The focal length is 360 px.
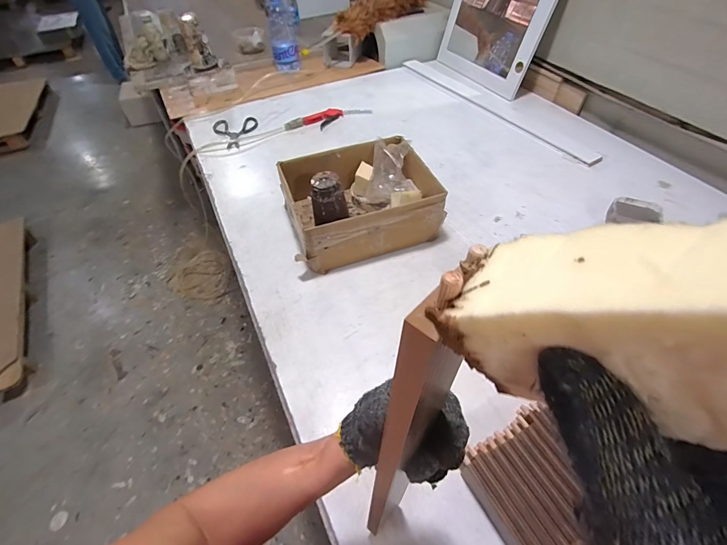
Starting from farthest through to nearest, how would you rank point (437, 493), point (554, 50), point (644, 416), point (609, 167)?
point (554, 50)
point (609, 167)
point (437, 493)
point (644, 416)

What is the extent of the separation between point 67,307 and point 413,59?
6.703 ft

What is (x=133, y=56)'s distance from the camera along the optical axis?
1.559m

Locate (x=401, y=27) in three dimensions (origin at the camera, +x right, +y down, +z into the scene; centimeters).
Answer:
(15.3, -99.4, 146.0)

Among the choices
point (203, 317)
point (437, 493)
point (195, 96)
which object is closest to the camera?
point (437, 493)

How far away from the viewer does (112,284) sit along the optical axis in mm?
1925

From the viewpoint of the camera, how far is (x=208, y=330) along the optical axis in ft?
5.645

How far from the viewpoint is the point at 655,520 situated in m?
0.103

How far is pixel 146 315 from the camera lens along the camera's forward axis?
177.3 cm

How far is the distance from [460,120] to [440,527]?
110.4 centimetres

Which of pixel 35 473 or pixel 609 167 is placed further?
pixel 35 473

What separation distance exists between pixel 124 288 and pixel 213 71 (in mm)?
1218

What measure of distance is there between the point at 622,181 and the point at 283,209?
0.899m

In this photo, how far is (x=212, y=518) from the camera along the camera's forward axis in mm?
322

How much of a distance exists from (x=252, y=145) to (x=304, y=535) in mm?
1295

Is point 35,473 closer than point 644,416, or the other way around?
point 644,416

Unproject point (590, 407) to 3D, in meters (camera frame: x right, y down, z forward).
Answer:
(0.069, 0.041, 0.110)

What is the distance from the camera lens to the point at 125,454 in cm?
136.7

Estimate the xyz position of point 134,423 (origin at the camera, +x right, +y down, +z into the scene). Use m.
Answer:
(-0.919, 0.605, 1.449)

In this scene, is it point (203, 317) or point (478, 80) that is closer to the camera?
point (478, 80)

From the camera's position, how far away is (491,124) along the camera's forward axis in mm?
1154

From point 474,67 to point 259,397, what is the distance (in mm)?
1619

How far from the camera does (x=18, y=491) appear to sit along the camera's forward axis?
132.9 centimetres
